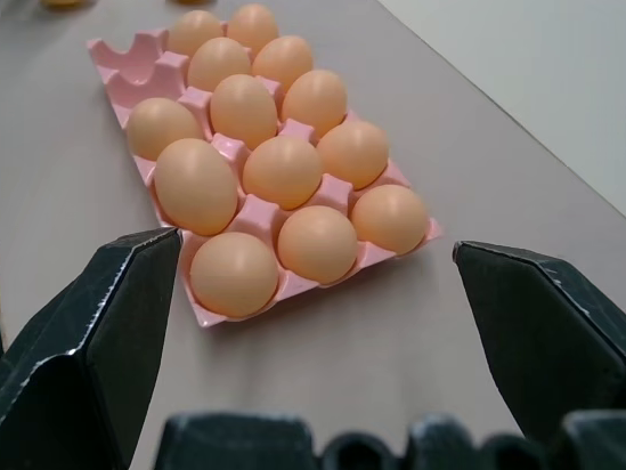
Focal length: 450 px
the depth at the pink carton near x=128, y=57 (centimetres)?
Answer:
Roughly 31.0 cm from the viewpoint.
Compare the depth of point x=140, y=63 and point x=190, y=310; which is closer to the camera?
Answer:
Closer: point x=190, y=310
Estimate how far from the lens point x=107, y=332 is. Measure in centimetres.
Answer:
Depth: 6.0 cm.
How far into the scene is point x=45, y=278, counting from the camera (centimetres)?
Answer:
It's about 21.9 cm away.
